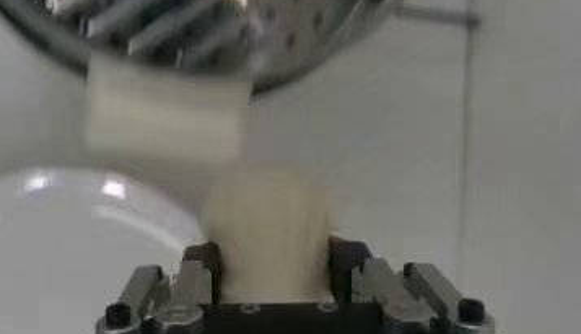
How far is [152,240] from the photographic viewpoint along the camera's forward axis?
454mm

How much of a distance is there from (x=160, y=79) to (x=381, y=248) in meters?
0.32

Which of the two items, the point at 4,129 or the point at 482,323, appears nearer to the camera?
the point at 482,323

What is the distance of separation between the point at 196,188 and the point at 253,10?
0.18 metres

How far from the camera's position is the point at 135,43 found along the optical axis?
0.33 meters

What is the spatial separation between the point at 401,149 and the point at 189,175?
209 mm

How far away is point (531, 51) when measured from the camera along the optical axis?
482 millimetres

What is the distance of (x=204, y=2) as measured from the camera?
341 mm

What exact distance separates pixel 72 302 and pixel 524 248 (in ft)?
1.25

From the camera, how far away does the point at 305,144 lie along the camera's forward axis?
508mm

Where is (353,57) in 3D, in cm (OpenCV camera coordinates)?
(6.1, -10.7, 52.6)

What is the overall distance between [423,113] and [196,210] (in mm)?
247

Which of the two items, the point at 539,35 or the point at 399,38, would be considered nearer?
the point at 539,35

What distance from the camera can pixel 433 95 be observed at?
0.55 metres

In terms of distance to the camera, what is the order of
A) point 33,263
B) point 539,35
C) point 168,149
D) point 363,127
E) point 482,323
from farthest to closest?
1. point 363,127
2. point 539,35
3. point 33,263
4. point 168,149
5. point 482,323

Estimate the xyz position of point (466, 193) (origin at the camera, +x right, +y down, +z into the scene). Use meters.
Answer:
(0.174, 0.025, 0.550)

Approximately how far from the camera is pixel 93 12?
320 mm

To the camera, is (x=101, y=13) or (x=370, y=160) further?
(x=370, y=160)

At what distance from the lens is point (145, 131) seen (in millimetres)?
274

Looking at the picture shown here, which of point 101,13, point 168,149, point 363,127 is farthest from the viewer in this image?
point 363,127

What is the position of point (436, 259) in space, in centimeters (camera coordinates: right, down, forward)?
(14.1, 8.9, 54.1)

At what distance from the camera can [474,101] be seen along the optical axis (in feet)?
1.82
